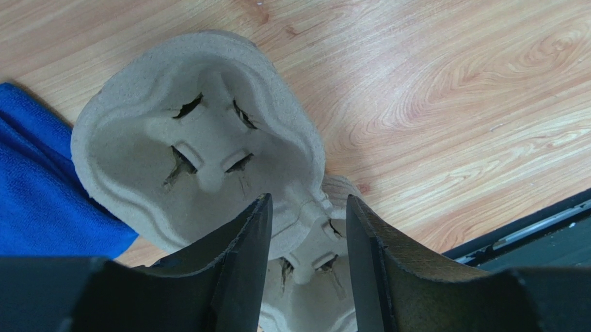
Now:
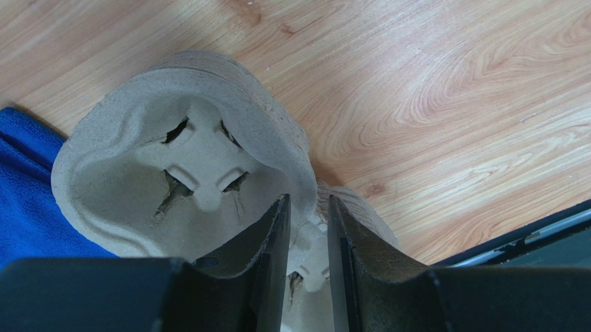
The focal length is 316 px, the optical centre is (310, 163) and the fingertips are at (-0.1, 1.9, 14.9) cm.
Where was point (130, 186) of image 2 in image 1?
[139, 156]
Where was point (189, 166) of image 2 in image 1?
[197, 144]
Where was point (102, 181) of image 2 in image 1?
[116, 145]
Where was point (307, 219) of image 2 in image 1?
[311, 196]
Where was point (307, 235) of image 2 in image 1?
[309, 213]
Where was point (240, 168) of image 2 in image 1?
[246, 150]
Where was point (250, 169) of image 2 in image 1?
[255, 151]
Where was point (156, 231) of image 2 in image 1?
[164, 200]
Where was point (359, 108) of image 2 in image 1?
[351, 109]
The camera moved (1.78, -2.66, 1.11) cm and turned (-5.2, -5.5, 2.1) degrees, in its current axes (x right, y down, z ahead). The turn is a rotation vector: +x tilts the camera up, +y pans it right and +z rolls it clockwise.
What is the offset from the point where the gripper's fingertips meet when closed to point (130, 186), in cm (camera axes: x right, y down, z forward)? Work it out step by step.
Same point in image 1: (139, 156)
Lens distortion: small
Without the rotation = (139, 156) rotated by (5.2, 5.5, -2.1) degrees = (175, 134)
Shift in y = 134 − 186 = -52 px
Pixels from centre = 134 − 163 = -29 px
Depth = (focal length × move down − pixels from centre × move ahead) ÷ shift = (316 × (-2.66) − (-29) × 1.11) ÷ (-52) = (-840.56 − (-32.19)) ÷ (-52) = -808.37 ÷ (-52) = 15.5 cm
Right of the camera = (x − centre x) × depth ÷ focal length = (130 − 310) × 15.5 ÷ 316 = -8.8 cm
Down from the camera = (y − centre y) × depth ÷ focal length = (186 − 163) × 15.5 ÷ 316 = 1.1 cm
Offset = (right, down, depth) − fingertips = (-8.8, 1.1, 15.5) − (-0.1, 1.9, 14.9) = (-8.7, -0.8, 0.6) cm
Between the fingers? no
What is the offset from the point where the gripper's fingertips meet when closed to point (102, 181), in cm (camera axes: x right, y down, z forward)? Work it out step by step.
Same point in image 1: (116, 145)
Lens distortion: small
Without the rotation = (116, 145) rotated by (5.2, 5.5, -2.1) degrees = (153, 124)
Shift in y = 124 − 181 = -57 px
Pixels from centre = 124 − 163 = -39 px
Depth = (focal length × move down − pixels from centre × move ahead) ÷ shift = (316 × (-2.66) − (-39) × 1.11) ÷ (-57) = (-840.56 − (-43.29)) ÷ (-57) = -797.27 ÷ (-57) = 14.0 cm
Right of the camera = (x − centre x) × depth ÷ focal length = (102 − 310) × 14.0 ÷ 316 = -9.2 cm
Down from the camera = (y − centre y) × depth ÷ focal length = (181 − 163) × 14.0 ÷ 316 = 0.8 cm
Offset = (right, down, depth) − fingertips = (-9.2, 0.8, 14.0) − (-0.1, 1.9, 14.9) = (-9.1, -1.1, -0.9) cm
Between the fingers? no
